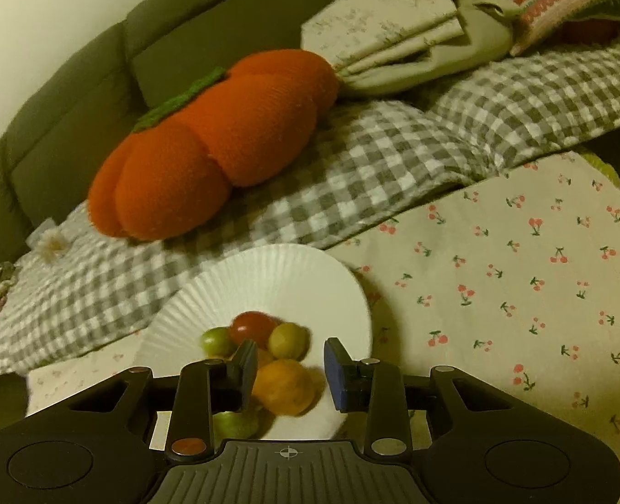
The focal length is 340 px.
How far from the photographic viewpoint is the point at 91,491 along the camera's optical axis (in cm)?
3.6

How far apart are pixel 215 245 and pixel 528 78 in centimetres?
41.7

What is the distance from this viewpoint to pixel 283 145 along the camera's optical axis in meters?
0.32

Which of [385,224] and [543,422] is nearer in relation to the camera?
[543,422]

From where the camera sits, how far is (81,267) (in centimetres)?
41.7

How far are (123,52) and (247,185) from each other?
2.416ft

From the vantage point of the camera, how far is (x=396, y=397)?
0.08 metres

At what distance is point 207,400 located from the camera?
7.2 centimetres

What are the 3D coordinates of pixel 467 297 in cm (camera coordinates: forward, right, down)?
(23.2, 11.7, 3.2)

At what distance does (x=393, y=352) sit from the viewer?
0.23 meters

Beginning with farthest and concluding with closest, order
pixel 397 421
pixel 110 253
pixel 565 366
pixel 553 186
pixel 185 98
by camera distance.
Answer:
1. pixel 110 253
2. pixel 185 98
3. pixel 553 186
4. pixel 565 366
5. pixel 397 421

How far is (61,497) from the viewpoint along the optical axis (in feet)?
0.11

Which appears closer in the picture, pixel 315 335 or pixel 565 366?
pixel 565 366

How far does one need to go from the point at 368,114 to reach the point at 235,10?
1.639ft

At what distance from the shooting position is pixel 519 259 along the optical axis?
22.9cm

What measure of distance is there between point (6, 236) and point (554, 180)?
1.39 meters

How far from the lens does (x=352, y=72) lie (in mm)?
441

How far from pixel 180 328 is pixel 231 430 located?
13.1 centimetres

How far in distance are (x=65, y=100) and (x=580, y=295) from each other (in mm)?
1127

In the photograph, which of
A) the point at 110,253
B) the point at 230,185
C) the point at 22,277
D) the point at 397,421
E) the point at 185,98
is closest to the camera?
the point at 397,421

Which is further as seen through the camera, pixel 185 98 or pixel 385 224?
pixel 185 98

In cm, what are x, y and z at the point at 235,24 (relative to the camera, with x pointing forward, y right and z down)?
(64.0, -16.0, -52.3)

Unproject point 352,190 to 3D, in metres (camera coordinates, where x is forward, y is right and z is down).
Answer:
(0.324, 0.041, -0.059)
